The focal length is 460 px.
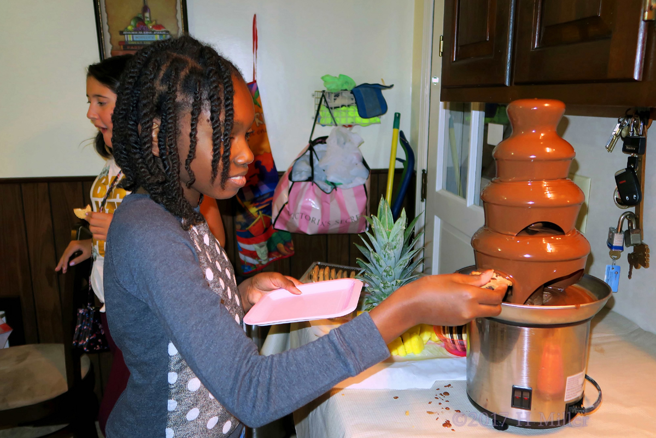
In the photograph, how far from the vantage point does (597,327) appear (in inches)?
48.0

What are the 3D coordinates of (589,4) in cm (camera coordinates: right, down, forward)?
(45, -37, 80)

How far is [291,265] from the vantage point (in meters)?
2.57

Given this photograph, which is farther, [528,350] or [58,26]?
[58,26]

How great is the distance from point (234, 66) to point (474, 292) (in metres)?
0.59

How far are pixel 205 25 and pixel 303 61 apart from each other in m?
0.50

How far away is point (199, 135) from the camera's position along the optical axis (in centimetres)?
76

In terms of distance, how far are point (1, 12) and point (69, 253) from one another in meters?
1.21

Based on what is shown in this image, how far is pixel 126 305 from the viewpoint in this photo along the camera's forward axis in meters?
0.79

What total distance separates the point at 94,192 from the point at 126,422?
1.07m

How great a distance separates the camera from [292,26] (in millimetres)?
2320

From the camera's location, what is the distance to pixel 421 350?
112cm

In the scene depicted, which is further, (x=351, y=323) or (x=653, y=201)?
(x=653, y=201)

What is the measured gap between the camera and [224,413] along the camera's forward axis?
0.91 metres

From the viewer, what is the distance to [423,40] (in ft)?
7.36

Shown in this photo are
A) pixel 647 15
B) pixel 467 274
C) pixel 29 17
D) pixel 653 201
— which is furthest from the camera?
pixel 29 17

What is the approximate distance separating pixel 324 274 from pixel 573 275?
800 millimetres

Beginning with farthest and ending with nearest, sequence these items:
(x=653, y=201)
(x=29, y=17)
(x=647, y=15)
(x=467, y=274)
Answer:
1. (x=29, y=17)
2. (x=653, y=201)
3. (x=467, y=274)
4. (x=647, y=15)

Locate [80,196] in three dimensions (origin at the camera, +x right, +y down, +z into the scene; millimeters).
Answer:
(-1255, -115, 2326)

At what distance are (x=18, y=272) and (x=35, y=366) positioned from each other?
27.4 inches

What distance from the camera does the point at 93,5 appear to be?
7.06ft

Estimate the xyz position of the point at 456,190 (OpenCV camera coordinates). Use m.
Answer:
(0.59, -0.13, 2.12)
